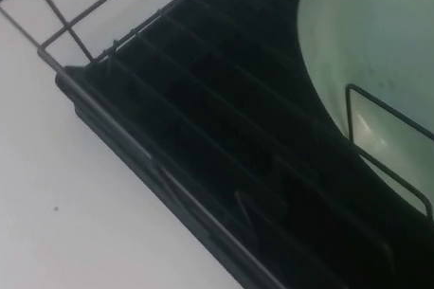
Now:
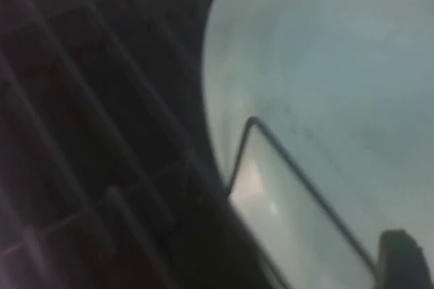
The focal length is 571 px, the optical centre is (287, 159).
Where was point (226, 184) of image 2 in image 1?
[347, 137]
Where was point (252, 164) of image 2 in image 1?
[360, 118]
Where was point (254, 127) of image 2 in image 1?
[351, 91]
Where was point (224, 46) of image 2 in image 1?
[314, 44]
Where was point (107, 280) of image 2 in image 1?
[287, 228]
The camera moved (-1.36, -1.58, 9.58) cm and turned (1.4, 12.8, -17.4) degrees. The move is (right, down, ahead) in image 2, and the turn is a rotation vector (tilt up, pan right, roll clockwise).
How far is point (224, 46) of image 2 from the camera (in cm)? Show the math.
Match in image 1: (314, 44)
Lens distortion: small
Without the rotation = (314, 44) rotated by (-1.4, -12.8, 17.4) degrees = (219, 51)
Shift in x = 219 − 224 = -5 px, too small to triangulate
Depth by eye ≈ 23.1 cm
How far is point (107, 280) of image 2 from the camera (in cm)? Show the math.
Match in image 1: (287, 228)
Lens distortion: small
Without the rotation = (287, 228) rotated by (-1.4, -12.8, 17.4) degrees = (135, 221)
Shift in y = 221 − 280 = -59 px
Pixels from centre = 221 − 159 = 62 px
Depth = (focal length × move down − pixels from centre × move ahead) / shift = (571 × (-1.58) − 62 × 9.58) / (-59) = (-902.18 − 593.96) / (-59) = -1496.14 / (-59) = 25.4 cm
